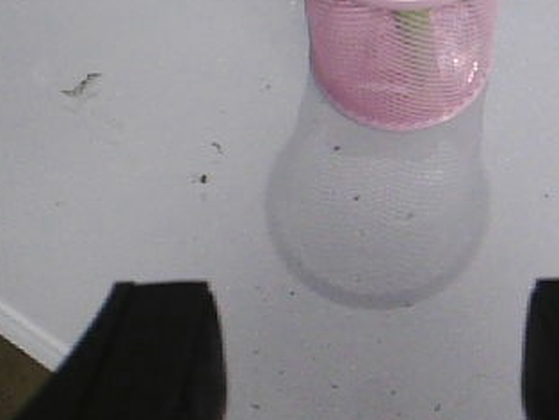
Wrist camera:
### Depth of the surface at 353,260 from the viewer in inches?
14.0 inches

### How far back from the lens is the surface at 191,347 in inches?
4.0 inches

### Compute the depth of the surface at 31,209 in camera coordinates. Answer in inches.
15.0 inches

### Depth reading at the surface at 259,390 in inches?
13.4 inches

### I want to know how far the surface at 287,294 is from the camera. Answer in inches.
13.9 inches

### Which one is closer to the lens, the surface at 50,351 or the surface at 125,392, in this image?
the surface at 125,392

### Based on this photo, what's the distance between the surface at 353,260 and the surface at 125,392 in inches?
10.4 inches

